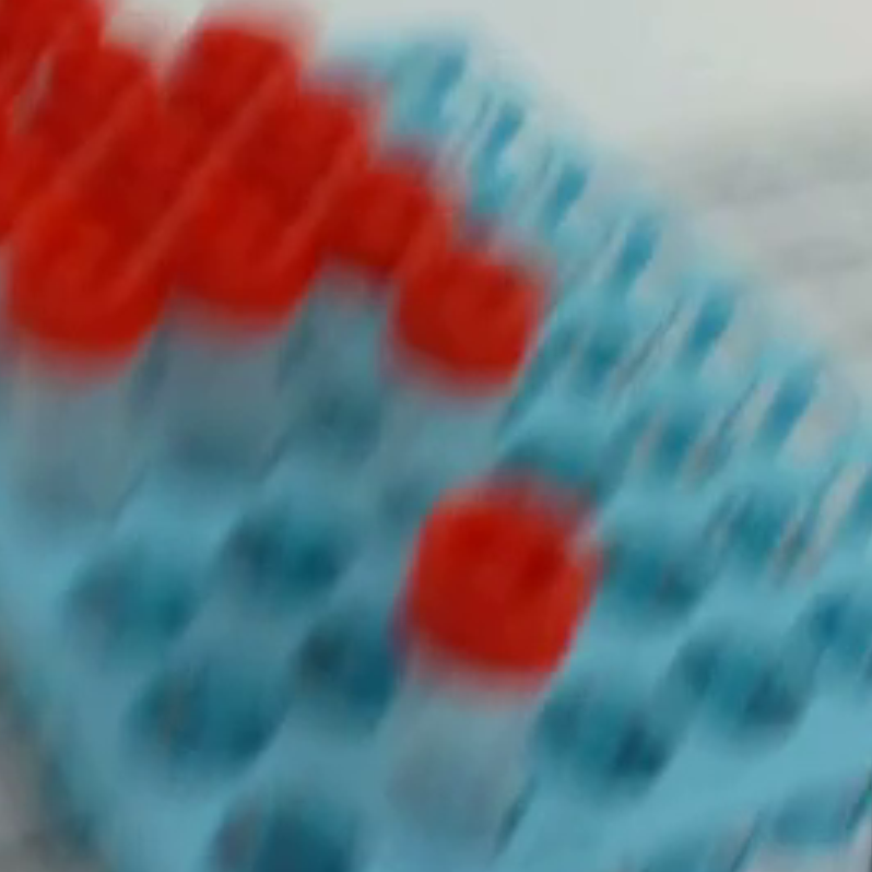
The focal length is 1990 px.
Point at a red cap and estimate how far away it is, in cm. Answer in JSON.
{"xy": [499, 575], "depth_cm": 30.0}
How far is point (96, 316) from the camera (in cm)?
35.0
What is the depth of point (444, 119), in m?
0.54
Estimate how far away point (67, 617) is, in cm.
36.1
